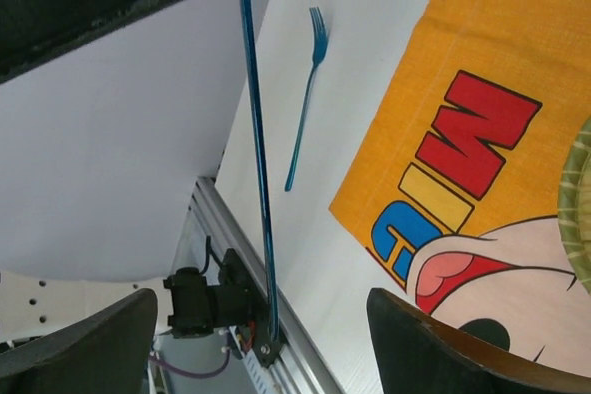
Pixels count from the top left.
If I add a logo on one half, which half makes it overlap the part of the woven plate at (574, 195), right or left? right
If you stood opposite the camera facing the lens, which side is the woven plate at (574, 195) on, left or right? left
